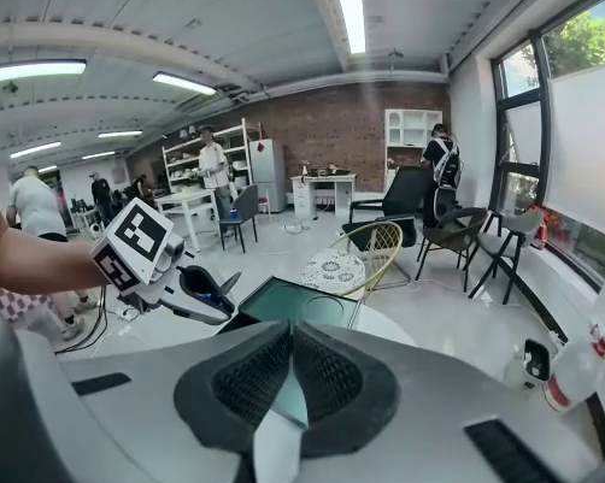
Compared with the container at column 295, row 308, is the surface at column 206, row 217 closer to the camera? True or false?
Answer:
false
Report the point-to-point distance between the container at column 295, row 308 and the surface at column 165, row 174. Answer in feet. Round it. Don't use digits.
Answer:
twenty-two feet
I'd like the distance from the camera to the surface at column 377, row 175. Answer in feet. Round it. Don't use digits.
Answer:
twelve feet
